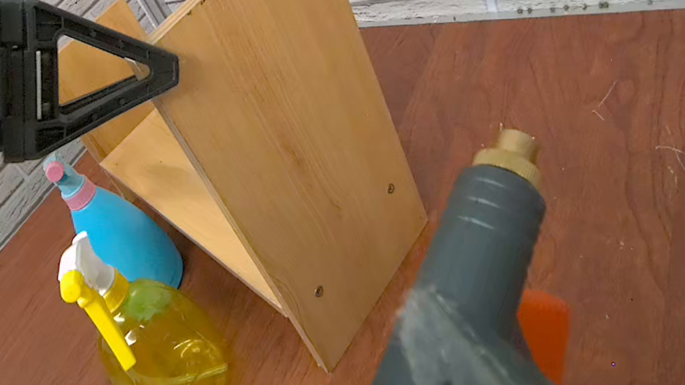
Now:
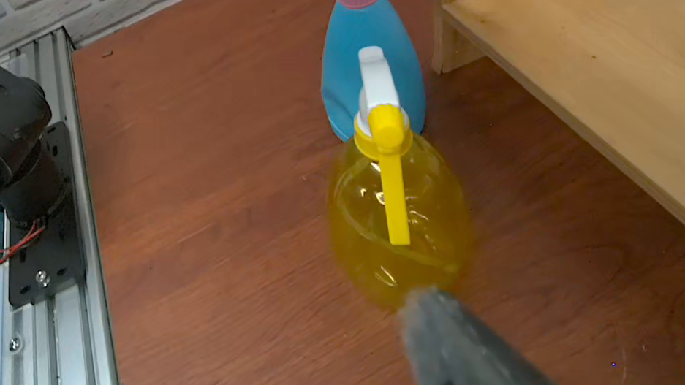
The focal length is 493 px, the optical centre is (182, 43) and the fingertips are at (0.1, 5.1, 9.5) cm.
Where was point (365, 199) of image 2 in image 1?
[139, 348]
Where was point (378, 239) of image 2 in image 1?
[176, 380]
